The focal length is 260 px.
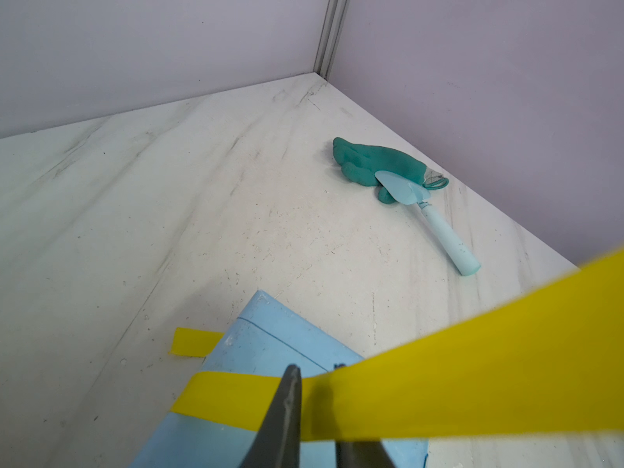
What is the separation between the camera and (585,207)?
1.464ft

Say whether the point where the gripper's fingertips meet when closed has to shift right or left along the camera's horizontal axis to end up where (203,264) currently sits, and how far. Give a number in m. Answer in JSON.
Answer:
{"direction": "left", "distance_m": 0.111}

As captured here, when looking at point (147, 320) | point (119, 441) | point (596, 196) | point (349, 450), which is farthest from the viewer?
point (596, 196)

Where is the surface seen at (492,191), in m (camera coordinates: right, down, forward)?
(0.375, -0.083, 0.528)

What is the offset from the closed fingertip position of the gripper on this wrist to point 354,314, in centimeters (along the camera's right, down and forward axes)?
(4.1, 3.0, 18.1)

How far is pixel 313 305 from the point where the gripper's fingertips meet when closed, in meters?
0.176

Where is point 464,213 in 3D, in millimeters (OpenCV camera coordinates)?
(261, -34, 438)

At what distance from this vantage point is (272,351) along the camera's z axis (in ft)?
0.532

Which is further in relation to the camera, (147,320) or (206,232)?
(206,232)

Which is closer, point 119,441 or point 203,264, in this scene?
point 119,441

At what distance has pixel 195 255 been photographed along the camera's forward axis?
269 millimetres

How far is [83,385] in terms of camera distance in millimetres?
191

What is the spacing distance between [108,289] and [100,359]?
2.12 inches

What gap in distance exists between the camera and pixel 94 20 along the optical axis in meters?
0.309

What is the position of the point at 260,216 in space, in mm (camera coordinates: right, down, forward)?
(-62, -20, 319)

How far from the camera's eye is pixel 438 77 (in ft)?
1.645

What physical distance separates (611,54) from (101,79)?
2.288 feet

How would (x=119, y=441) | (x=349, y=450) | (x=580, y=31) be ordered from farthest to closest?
1. (x=580, y=31)
2. (x=119, y=441)
3. (x=349, y=450)

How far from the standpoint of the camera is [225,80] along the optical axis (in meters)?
0.480

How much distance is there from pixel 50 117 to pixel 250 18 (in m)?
0.320

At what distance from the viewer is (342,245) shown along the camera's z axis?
0.326 meters

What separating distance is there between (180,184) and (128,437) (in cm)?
22.8

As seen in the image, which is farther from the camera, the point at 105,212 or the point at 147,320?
the point at 105,212

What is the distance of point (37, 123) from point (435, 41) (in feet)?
2.036

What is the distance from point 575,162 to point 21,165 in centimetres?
76.1

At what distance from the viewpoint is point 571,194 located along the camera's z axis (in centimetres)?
45.0

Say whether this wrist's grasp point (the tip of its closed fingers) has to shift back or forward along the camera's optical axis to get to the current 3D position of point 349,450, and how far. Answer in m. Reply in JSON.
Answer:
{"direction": "back", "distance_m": 0.032}
